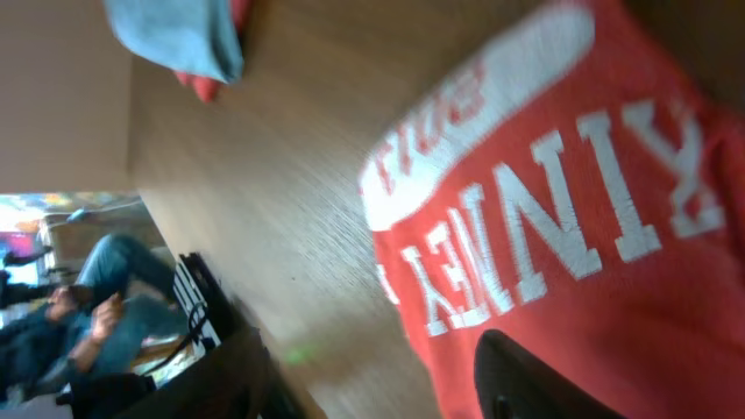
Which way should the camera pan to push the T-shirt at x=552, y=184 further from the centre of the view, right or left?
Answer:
left
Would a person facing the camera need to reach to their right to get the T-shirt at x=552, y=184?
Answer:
no
